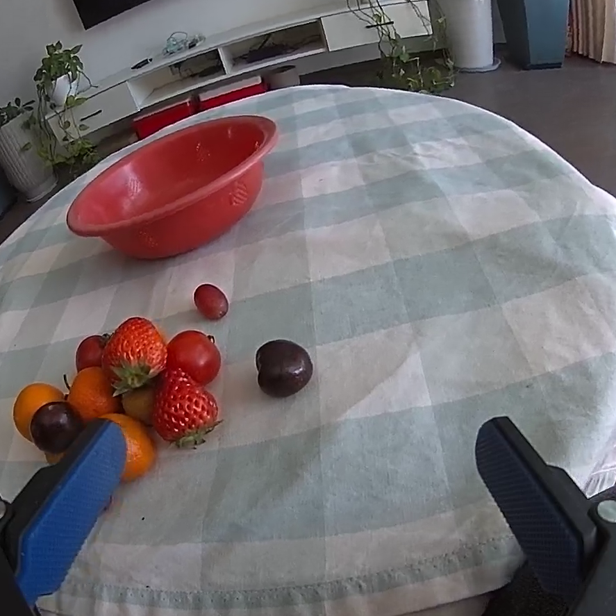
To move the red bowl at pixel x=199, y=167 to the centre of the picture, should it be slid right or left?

Right

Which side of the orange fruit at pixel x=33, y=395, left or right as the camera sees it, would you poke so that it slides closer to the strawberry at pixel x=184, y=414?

Left

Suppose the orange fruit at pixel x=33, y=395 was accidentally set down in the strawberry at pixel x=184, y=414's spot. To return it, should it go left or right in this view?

Left

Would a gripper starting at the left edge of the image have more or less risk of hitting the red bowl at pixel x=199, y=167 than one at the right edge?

More

